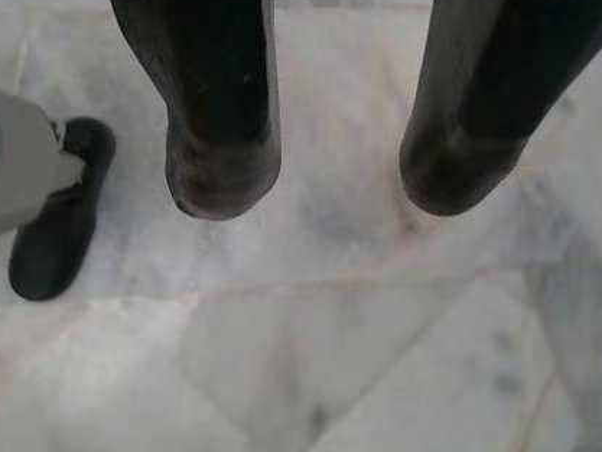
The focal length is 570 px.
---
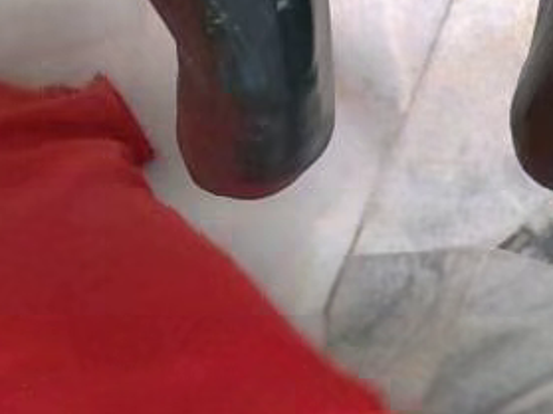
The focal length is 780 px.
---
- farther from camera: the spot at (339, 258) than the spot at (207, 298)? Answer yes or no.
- yes
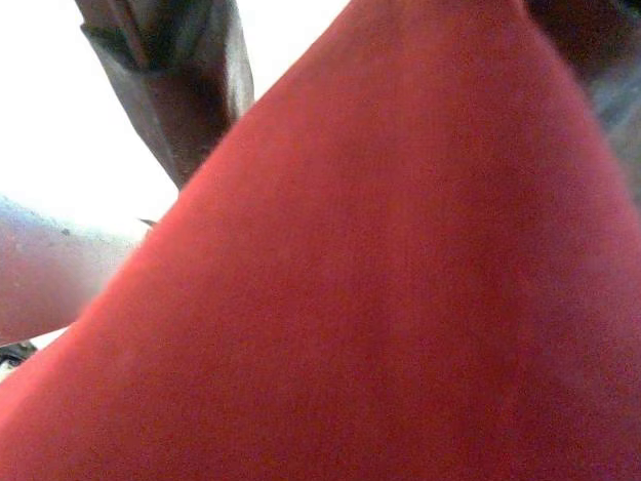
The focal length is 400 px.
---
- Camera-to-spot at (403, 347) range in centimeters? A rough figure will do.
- That's 5 centimeters.
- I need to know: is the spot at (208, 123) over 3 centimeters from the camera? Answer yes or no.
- yes
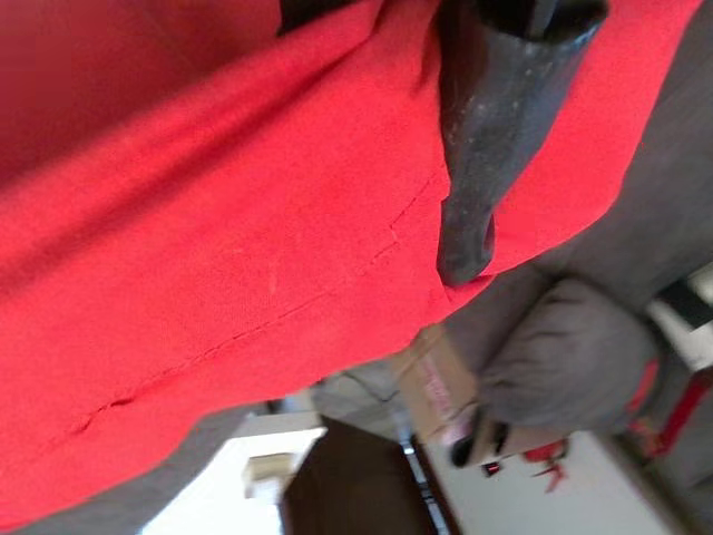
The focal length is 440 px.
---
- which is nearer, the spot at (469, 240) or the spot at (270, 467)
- Looks like the spot at (469, 240).
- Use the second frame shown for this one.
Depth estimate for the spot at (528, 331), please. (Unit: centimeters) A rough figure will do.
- Roughly 85 centimeters from the viewpoint.
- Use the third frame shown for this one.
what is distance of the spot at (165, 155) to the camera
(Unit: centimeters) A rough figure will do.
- 7 centimeters, roughly.
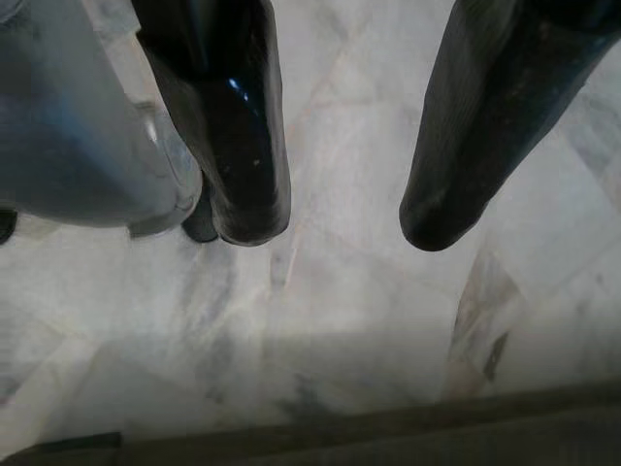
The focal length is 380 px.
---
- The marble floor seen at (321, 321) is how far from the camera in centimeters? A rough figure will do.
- Depth: 64 centimeters.
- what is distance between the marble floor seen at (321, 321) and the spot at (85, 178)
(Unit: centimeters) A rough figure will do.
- I get 51 centimeters.
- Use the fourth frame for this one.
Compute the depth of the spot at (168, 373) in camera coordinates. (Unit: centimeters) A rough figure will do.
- Roughly 7 centimeters.
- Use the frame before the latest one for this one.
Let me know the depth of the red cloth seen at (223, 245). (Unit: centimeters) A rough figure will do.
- Estimated at 6 centimeters.
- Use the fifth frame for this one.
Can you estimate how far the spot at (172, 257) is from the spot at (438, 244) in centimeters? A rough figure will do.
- roughly 56 centimeters
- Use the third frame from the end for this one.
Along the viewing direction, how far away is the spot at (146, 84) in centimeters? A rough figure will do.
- Close to 6 centimeters.
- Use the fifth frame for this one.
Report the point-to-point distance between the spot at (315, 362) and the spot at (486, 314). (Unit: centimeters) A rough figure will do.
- About 33 centimeters, straight-line.
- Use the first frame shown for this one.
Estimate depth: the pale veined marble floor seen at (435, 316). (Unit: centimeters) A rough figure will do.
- That's 64 centimeters.
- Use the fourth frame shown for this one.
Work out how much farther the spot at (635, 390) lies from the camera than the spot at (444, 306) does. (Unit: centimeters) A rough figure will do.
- By about 81 centimeters.
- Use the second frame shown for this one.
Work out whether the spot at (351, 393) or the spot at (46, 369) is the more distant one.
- That would be the spot at (351, 393).
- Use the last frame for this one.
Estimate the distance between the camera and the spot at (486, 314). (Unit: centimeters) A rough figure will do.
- It's 71 centimeters away.
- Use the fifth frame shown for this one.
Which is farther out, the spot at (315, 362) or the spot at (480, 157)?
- The spot at (315, 362).
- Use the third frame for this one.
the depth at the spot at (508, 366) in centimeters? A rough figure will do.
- The camera is 6 centimeters from the spot at (508, 366).
